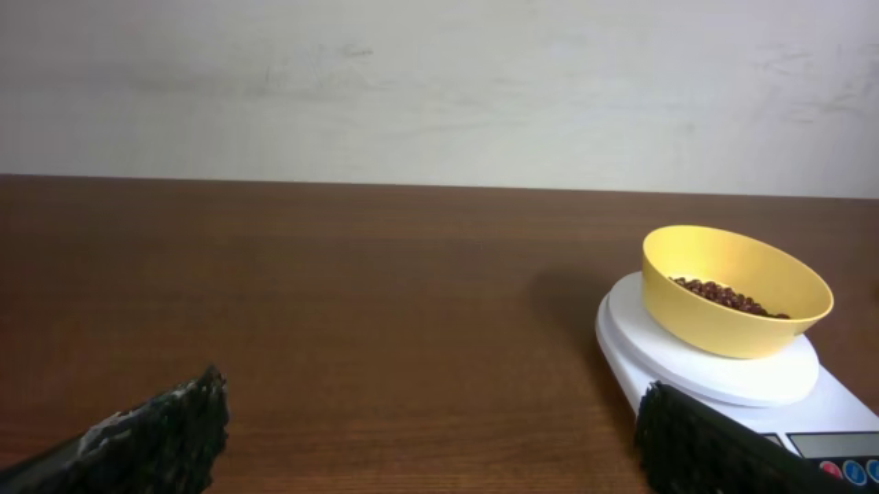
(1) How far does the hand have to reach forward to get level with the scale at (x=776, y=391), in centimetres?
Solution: About 14 cm along the axis.
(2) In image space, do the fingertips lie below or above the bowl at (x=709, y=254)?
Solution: The fingertips appear below the bowl at (x=709, y=254) in the picture.
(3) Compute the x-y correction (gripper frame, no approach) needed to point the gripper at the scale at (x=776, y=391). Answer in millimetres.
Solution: It's 217 mm right and 136 mm down.
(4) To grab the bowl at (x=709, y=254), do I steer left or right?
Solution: Should be right.
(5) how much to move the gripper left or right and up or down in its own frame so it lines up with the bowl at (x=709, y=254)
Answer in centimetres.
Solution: Go 22 cm right and 9 cm down.
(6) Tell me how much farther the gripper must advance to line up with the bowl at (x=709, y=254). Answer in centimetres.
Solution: 25 cm more.
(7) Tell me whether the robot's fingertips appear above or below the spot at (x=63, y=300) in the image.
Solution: In the image, the robot's fingertips are below the spot at (x=63, y=300).
